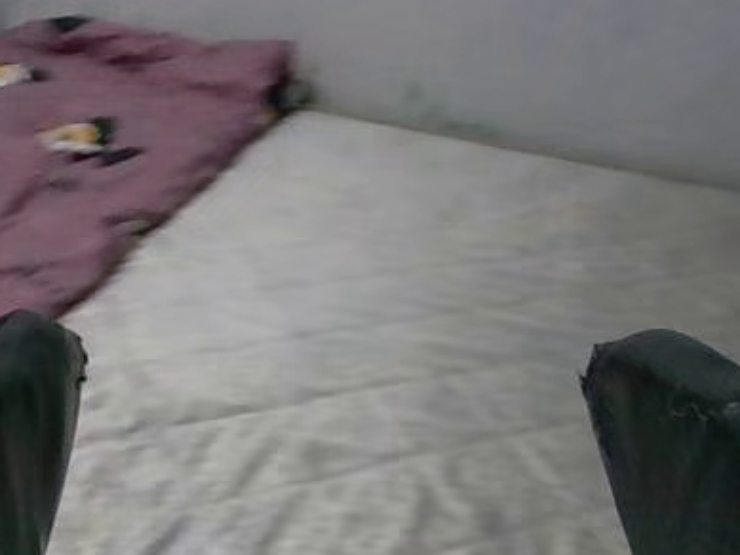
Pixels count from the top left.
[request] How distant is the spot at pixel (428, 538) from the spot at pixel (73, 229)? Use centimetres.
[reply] 55.6 cm
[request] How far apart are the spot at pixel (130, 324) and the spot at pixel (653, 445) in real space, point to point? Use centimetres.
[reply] 74.3 cm
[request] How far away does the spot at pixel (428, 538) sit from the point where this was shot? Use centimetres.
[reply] 58.3 cm
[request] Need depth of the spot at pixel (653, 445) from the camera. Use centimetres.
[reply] 8.8 cm
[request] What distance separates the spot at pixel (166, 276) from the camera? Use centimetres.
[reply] 86.0 cm
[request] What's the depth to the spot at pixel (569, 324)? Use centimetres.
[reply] 87.6 cm
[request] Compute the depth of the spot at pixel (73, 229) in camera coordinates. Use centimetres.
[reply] 88.0 cm
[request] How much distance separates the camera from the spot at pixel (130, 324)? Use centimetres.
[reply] 77.6 cm
